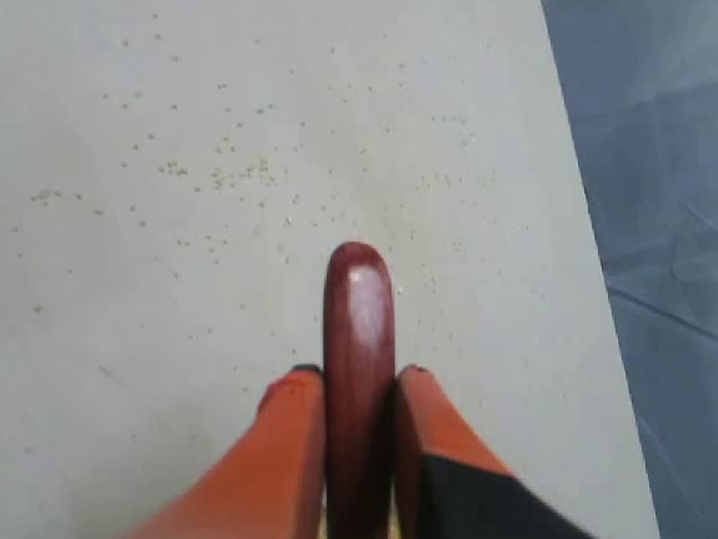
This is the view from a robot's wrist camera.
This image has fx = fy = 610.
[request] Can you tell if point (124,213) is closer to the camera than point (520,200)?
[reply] yes
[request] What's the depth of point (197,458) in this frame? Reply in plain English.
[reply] Somewhere near 210 millimetres.
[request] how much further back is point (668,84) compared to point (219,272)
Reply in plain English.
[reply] Depth difference is 267 millimetres.
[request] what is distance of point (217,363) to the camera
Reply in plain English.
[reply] Estimated at 218 millimetres.
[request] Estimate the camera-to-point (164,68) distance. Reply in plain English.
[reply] Roughly 211 millimetres from the viewpoint.
